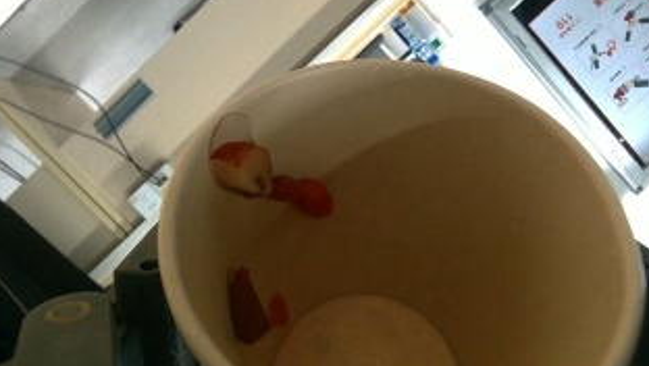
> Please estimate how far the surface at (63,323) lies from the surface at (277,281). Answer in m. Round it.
0.07 metres or so.
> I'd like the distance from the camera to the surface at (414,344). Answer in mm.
Its depth is about 136 millimetres.
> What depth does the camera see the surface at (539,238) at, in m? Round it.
0.09 metres, roughly.
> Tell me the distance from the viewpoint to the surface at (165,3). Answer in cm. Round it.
Its depth is about 190 centimetres.
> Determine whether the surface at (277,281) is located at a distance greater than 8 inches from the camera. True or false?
false
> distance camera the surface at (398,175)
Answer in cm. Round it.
Maybe 12 centimetres.
